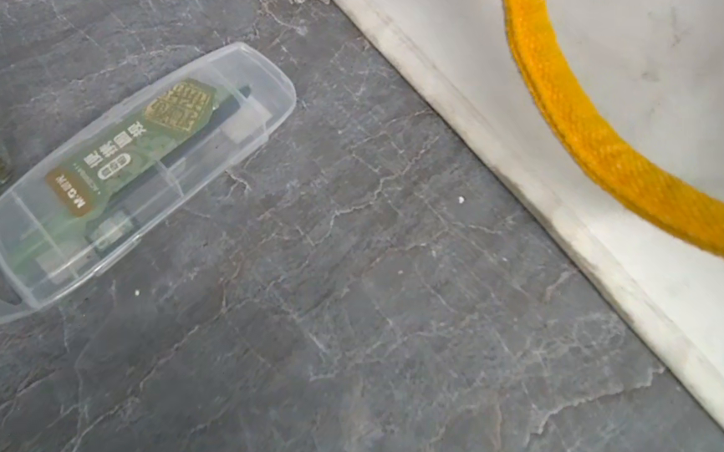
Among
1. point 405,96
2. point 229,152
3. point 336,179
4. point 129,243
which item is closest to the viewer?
point 129,243

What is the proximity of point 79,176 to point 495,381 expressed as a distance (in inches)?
6.46

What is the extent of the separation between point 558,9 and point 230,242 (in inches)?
6.20

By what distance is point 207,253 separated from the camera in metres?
0.207

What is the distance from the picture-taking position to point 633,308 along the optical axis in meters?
0.244

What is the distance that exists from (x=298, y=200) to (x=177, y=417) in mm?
88

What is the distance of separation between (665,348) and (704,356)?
0.014 meters

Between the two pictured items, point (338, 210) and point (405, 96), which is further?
point (405, 96)

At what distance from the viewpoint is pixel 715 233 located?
19.3cm

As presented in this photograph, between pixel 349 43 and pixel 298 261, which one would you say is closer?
pixel 298 261

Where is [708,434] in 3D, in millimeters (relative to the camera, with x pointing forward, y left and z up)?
(235, -120, -68)

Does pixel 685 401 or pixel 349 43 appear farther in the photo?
pixel 349 43

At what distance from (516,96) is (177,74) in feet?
0.467

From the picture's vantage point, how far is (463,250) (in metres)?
0.238

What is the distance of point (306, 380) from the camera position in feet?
0.654

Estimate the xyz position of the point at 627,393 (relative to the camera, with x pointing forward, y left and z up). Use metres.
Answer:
(0.232, -0.093, -0.056)

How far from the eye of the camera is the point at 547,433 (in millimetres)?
217

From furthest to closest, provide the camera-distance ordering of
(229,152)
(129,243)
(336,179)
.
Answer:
(336,179) → (229,152) → (129,243)

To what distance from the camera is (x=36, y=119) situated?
21.0 cm

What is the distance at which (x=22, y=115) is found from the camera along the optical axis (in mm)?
209

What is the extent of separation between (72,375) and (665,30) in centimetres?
24.1

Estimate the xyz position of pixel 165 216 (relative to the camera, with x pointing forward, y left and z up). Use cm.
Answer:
(20.8, 7.6, 0.3)

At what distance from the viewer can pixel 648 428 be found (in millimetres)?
229
